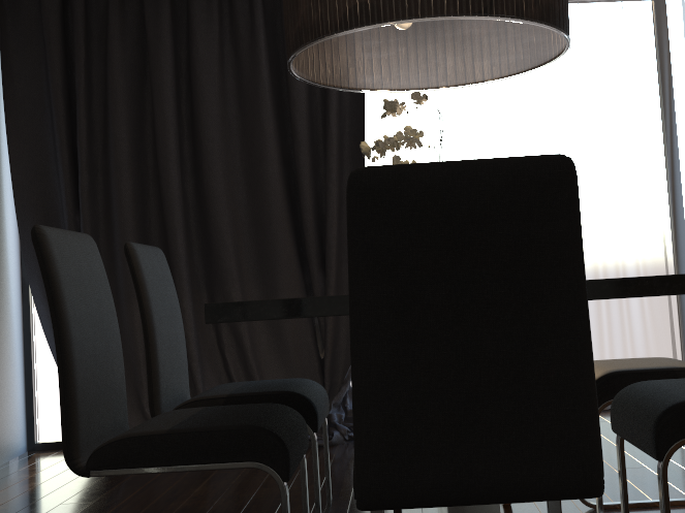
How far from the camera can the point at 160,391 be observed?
9.05 ft

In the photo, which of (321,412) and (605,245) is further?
(605,245)

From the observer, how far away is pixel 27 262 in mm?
5067

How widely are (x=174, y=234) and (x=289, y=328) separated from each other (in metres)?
0.81

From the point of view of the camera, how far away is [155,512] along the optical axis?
11.2 feet

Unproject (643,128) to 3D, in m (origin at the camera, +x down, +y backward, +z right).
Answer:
(-0.76, -5.34, 1.79)

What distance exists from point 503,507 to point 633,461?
0.90 metres

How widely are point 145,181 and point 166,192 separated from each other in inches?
8.1

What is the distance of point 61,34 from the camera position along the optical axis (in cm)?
506

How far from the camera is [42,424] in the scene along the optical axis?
5.24 m

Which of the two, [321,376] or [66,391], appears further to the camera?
[321,376]

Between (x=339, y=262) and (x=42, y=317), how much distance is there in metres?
1.66

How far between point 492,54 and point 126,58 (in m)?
3.00

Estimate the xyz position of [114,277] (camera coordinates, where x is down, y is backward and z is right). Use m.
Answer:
(0.11, -4.95, -1.23)

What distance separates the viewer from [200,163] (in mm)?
5031

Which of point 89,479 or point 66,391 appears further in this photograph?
point 89,479

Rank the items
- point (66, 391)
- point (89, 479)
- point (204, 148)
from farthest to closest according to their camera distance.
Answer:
point (204, 148) → point (89, 479) → point (66, 391)

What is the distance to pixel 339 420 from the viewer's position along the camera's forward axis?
4.85m

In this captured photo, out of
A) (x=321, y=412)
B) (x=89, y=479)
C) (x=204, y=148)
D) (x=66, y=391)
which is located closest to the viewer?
(x=66, y=391)

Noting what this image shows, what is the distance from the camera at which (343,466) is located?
4097mm

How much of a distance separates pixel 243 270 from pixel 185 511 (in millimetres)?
1865

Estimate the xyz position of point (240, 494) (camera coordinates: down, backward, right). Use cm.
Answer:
(94, -363, -40)

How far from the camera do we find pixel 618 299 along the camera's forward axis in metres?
5.27
